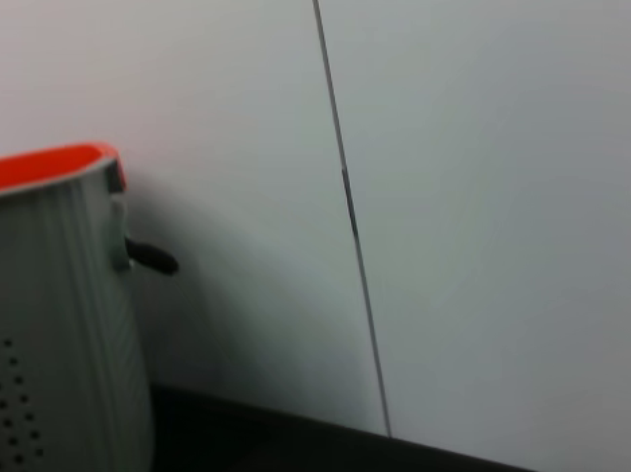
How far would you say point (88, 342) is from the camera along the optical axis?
445mm

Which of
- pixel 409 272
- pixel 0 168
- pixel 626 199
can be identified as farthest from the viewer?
pixel 0 168

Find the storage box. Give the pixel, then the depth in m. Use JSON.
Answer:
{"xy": [23, 351], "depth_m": 0.424}

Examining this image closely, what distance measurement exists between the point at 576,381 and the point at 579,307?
4.6 centimetres

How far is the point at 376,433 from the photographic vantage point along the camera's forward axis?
561 mm

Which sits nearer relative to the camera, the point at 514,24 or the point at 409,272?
the point at 514,24

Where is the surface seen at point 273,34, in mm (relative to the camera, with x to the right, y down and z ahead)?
(-25, -122, 501)

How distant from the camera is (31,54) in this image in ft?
2.157

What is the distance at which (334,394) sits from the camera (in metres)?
0.570

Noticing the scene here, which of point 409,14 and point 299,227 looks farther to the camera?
point 299,227

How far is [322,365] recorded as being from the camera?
0.568 metres

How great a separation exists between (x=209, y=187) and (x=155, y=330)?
0.514ft

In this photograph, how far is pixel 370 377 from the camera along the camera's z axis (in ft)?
1.782

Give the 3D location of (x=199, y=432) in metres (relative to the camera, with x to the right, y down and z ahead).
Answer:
(-0.084, 0.143, 0.593)

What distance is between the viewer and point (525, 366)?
464 millimetres

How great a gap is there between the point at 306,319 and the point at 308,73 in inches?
6.72

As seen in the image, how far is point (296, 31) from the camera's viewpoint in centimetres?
48.9

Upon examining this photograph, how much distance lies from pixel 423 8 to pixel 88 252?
21.9 centimetres
